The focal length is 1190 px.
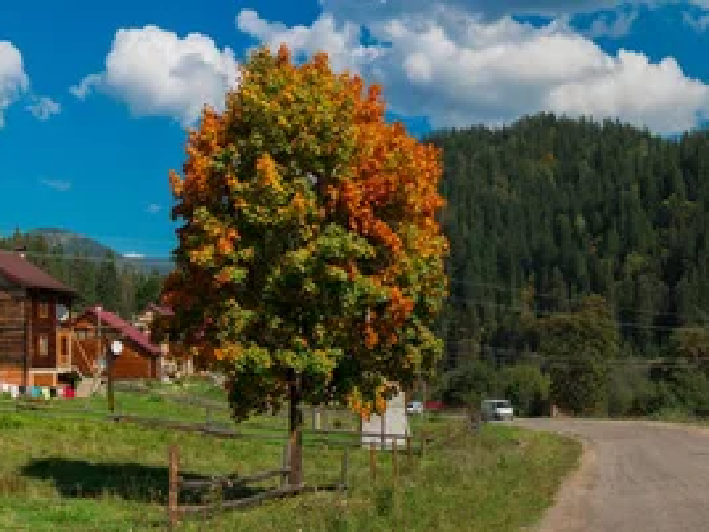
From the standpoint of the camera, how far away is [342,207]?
23993 mm

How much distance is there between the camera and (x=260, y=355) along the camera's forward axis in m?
23.7

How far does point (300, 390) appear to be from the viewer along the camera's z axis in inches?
1005

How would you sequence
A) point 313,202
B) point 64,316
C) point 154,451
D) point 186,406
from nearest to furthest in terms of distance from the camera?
1. point 313,202
2. point 154,451
3. point 186,406
4. point 64,316

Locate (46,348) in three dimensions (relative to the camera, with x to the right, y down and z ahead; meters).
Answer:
(-19.62, 5.24, 77.53)

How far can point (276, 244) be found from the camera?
78.3 ft

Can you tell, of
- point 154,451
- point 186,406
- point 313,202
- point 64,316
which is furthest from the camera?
point 64,316

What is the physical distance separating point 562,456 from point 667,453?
410cm

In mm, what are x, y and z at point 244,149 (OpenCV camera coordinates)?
(-2209, -2360, 24269)

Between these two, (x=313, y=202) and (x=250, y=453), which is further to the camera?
(x=250, y=453)

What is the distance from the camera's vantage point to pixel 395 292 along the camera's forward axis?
2387 centimetres

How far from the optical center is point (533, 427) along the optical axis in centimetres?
7646

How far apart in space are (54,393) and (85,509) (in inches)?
1953

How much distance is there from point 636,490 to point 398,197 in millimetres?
8962

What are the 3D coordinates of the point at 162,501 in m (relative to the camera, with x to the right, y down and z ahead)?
(-4.24, 5.23, 26.73)

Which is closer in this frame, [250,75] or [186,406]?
[250,75]

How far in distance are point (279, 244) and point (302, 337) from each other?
2005 millimetres

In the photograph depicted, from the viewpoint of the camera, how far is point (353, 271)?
23.6m

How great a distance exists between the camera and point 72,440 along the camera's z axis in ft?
126

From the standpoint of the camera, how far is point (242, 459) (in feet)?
129

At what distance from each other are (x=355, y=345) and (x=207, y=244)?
3.76 metres

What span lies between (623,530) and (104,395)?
5854 cm

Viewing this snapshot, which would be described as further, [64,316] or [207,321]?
[64,316]
